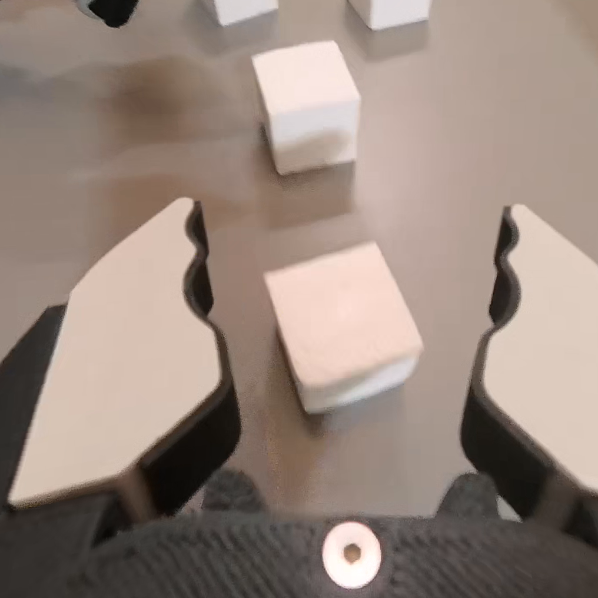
What distance separates pixel 464,444 from the camera?
Close to 0.083 m.
What distance separates pixel 175,143 from the camera?
Close to 0.290 m.
What distance separates pixel 568,183 from the camera?
Close to 0.261 m.
What distance separates pixel 339,359 from the camera?
Close to 0.179 m.
What distance separates pixel 163,384 from the camera?
Close to 0.079 m.
What distance separates pixel 213,388 from the camera?
Close to 0.078 m.
How far into the scene is pixel 37,267, counting from the camera?
Looks like 0.260 m.
